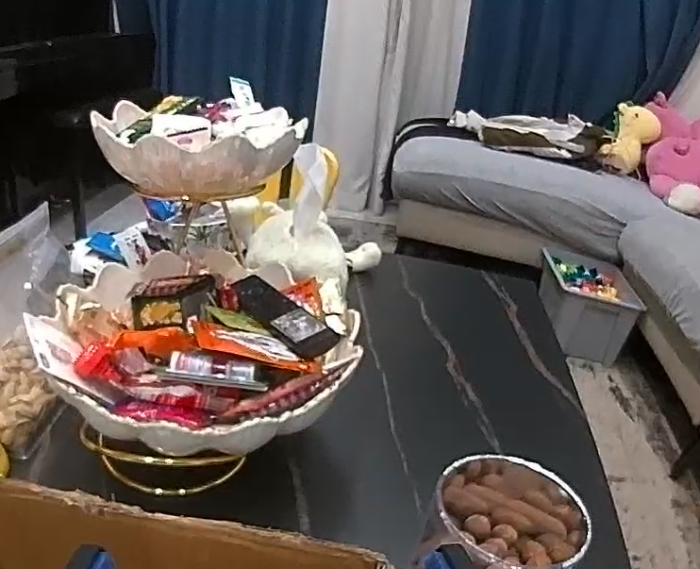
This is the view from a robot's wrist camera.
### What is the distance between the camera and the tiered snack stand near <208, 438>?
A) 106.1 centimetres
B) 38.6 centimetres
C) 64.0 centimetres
B)

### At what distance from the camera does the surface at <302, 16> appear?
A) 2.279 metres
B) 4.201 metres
A)

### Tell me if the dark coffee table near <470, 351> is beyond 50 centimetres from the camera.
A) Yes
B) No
A)

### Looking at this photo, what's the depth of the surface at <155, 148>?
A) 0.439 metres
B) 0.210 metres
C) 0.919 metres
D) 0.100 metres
A)

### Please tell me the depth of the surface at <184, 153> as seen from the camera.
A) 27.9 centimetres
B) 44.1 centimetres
B)

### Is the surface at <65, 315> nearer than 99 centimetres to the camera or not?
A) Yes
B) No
A)

